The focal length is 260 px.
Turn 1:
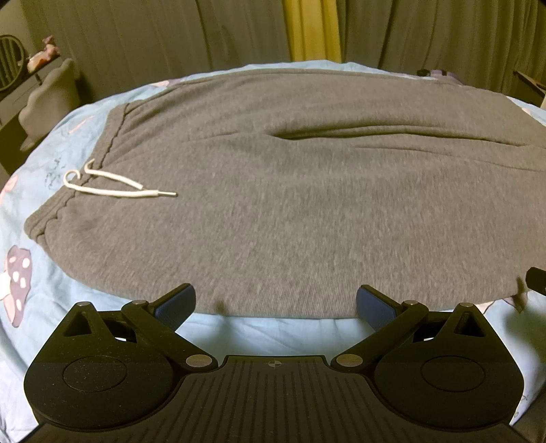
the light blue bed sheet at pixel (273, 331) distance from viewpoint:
0.175 m
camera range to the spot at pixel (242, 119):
0.295 m
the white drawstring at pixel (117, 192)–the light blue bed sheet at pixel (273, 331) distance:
0.228 m
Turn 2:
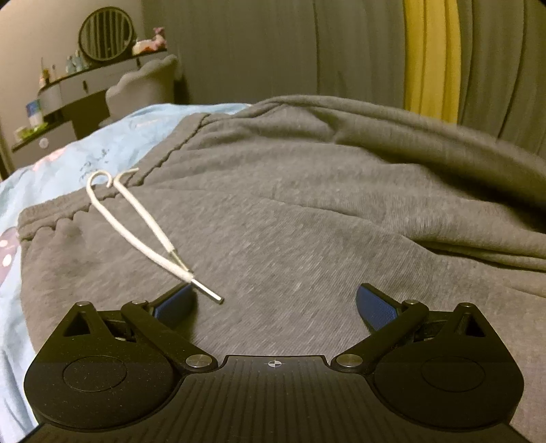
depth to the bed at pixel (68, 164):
0.337 m
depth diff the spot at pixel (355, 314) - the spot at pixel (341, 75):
-0.811 m
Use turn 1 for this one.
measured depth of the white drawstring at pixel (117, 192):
0.253 m
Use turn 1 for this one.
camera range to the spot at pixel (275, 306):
0.179 m
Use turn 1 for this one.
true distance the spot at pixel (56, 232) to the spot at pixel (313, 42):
1.122 m
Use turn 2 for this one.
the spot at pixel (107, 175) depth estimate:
0.245 m
